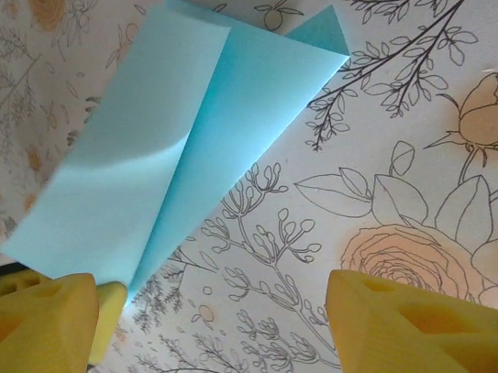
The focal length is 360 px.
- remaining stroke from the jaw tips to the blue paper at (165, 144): 4.8 centimetres.
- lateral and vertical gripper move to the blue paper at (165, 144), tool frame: 1.6 centimetres to the left and 2.0 centimetres up.
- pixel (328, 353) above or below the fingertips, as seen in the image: Below.
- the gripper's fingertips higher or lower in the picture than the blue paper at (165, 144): Lower.
